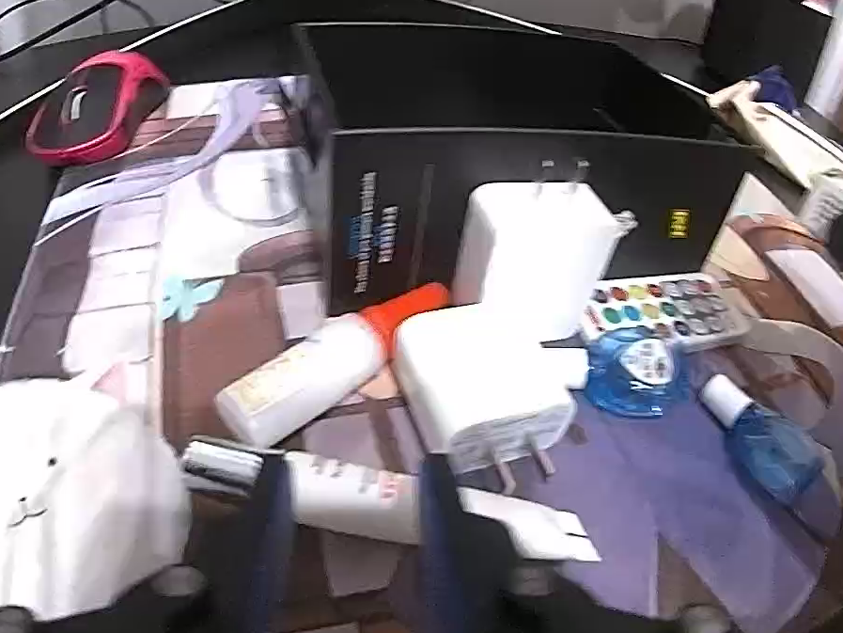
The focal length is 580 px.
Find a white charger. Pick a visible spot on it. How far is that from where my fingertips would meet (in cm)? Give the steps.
Where the fingertips would meet: at (352, 472), depth ≈ 13.1 cm
White charger: at (486, 399), depth ≈ 15.2 cm
Ahead = object depth − fingertip depth = 15.2 − 13.1 = 2.1 cm
Right of the fingertips ≈ 3.6 cm
Down from the fingertips ≈ -1.4 cm
Distance = √(ahead² + right² + down²) = √(2.1² + 3.6² + (-1.4)²) = 4.4 cm
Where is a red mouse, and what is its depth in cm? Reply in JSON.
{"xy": [88, 122], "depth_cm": 26.8}
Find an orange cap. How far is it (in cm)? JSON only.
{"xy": [392, 313], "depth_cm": 18.7}
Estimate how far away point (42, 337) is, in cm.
19.5
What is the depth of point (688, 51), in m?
0.56
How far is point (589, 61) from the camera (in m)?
0.27
